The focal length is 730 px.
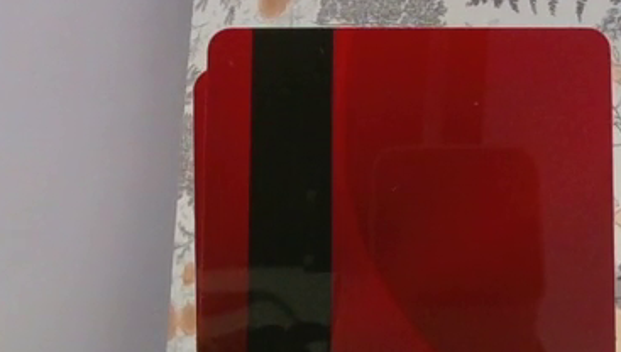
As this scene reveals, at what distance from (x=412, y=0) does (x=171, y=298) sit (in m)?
0.361

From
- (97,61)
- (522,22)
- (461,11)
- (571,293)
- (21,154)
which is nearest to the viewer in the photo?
(571,293)

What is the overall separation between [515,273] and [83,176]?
2.091 feet

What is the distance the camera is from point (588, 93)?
9.0cm

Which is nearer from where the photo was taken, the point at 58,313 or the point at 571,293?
the point at 571,293

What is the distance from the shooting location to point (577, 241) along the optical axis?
8.9 centimetres

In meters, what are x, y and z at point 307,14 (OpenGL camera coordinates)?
(-0.001, 0.126, -0.572)

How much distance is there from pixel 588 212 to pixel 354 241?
0.099 ft

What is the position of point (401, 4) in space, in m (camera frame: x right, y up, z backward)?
(0.064, 0.118, -0.496)

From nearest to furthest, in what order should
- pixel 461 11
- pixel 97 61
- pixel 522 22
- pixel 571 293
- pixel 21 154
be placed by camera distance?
1. pixel 571 293
2. pixel 522 22
3. pixel 461 11
4. pixel 21 154
5. pixel 97 61

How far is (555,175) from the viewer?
0.090 m

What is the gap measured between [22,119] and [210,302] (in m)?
0.603

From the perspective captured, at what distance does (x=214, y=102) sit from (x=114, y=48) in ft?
2.094

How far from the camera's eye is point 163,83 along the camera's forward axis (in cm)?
73.5

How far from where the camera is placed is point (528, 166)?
91 millimetres

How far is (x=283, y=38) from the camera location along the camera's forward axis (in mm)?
96

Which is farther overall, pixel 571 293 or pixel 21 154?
pixel 21 154

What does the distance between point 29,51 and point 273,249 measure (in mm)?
616

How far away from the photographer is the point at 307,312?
9.3 cm

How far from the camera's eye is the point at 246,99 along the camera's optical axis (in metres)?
0.096

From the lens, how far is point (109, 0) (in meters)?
0.698

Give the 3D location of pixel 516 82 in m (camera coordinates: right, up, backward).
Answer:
(0.027, 0.012, -0.091)

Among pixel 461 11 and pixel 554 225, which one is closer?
pixel 554 225
